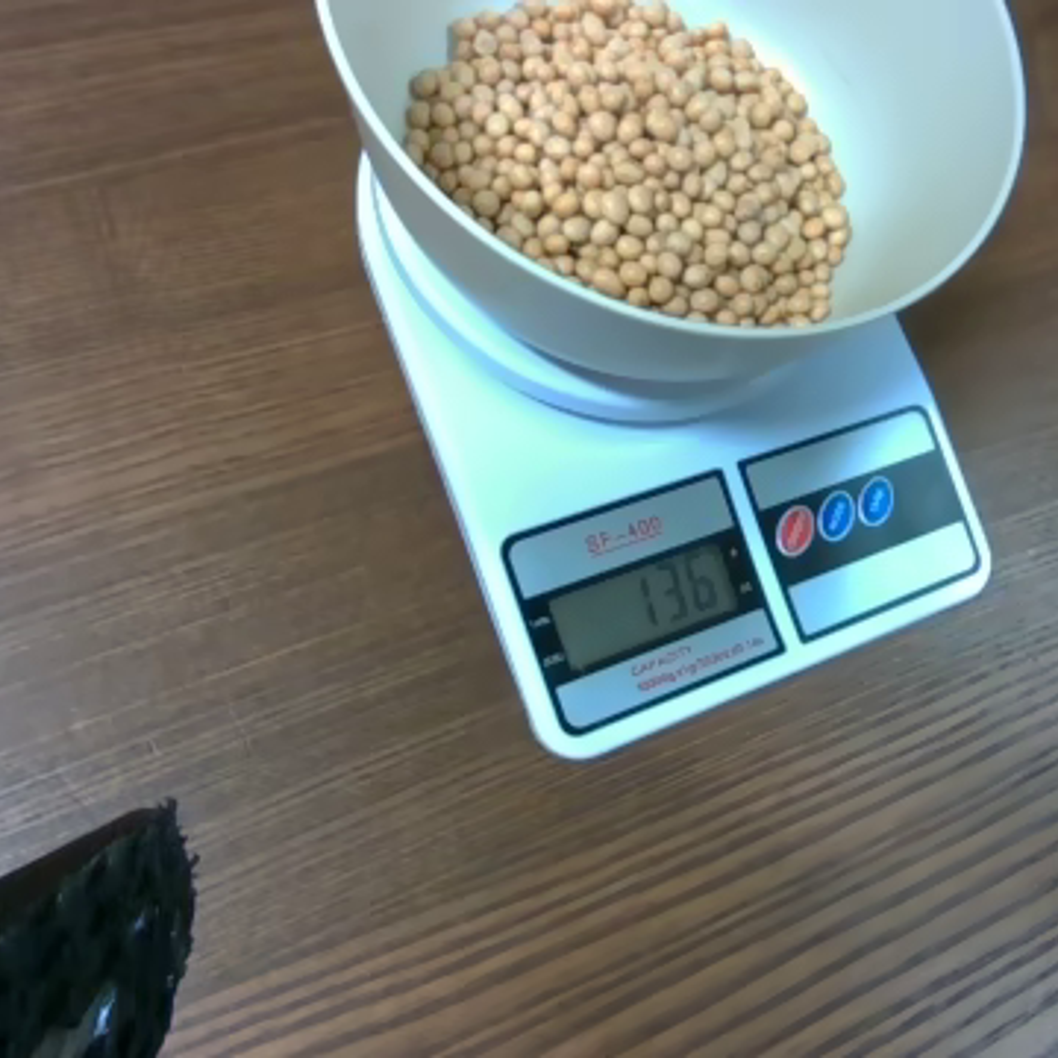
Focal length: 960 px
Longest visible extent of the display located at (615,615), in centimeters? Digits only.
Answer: 5.1
